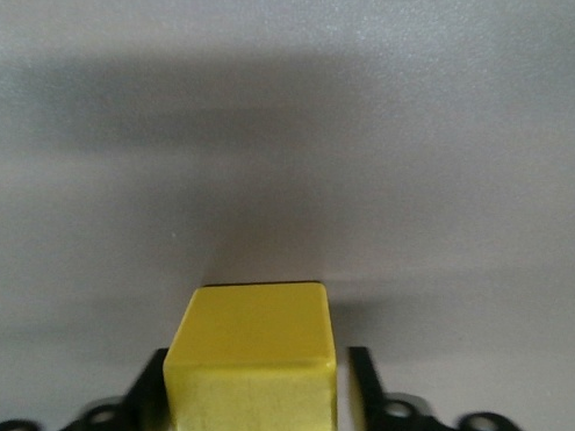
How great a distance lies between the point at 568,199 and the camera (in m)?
0.160

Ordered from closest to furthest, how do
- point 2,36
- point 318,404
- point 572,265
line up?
point 318,404 → point 2,36 → point 572,265

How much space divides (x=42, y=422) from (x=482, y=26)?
0.757ft

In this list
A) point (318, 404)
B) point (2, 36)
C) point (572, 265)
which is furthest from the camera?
point (572, 265)

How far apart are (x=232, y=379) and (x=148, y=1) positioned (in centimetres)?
11.9

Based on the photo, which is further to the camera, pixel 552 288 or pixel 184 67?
pixel 552 288

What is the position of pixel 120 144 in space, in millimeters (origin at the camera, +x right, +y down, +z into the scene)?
(-58, -25, 156)

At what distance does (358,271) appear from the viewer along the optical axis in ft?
0.557

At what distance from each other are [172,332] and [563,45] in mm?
174

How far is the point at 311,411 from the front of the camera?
0.126 meters

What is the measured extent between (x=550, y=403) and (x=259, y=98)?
0.172 m

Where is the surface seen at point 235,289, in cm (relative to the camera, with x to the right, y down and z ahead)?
(-1.9, 2.7, 16.7)

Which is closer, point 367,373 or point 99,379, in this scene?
point 367,373

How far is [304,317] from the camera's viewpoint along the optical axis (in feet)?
0.478

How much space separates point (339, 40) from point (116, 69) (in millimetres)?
75

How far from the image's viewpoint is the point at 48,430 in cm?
19.5

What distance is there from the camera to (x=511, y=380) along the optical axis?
184 millimetres

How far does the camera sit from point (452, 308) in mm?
174

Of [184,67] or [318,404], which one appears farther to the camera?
[184,67]

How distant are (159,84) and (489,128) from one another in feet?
0.372

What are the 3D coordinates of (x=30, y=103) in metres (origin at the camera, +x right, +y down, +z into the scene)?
(-0.088, -0.038, 0.153)

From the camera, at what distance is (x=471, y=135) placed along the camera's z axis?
15.3cm

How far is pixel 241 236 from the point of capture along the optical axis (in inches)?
6.55
